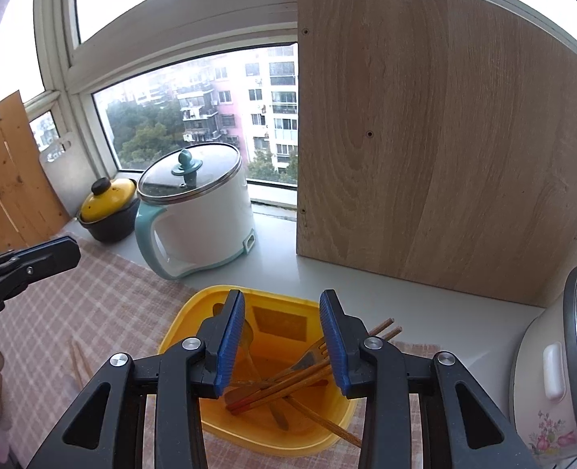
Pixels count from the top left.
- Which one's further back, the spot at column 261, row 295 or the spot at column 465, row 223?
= spot at column 465, row 223
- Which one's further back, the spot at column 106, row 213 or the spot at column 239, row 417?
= spot at column 106, row 213
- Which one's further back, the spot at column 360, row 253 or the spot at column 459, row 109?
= spot at column 360, row 253
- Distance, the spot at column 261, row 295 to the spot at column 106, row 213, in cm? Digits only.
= 41.6
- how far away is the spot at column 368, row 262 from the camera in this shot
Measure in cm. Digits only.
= 36.3
